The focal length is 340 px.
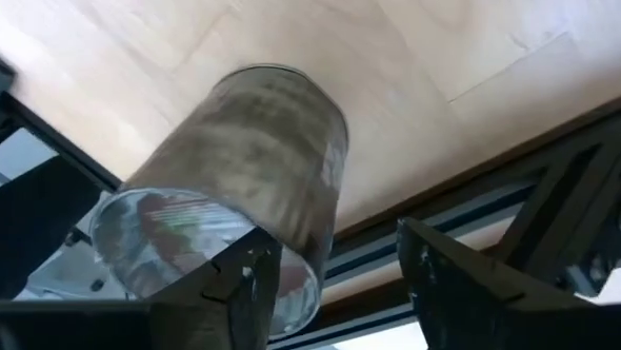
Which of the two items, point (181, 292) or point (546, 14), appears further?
point (546, 14)

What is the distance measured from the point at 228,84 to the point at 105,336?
0.402 ft

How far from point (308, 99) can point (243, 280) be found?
92 mm

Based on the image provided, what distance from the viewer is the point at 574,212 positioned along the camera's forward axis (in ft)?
0.373

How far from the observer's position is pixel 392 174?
6.89 inches

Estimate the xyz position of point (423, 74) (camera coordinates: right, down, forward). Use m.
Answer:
(0.047, -0.042, 0.142)

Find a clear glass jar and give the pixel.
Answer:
[241, 192]

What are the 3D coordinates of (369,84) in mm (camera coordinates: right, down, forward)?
(26, -39, 149)

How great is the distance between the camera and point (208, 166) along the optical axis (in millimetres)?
95

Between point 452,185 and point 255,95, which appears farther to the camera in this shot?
point 452,185

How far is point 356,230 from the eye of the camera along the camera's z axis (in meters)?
0.199

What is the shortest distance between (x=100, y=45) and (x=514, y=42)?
0.184m

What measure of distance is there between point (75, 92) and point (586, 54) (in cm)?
24.0

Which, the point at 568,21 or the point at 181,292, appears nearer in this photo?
the point at 181,292

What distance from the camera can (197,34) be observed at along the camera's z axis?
151mm

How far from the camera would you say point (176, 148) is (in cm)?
10.4

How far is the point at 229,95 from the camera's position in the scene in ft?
0.430

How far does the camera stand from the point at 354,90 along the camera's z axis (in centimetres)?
15.2
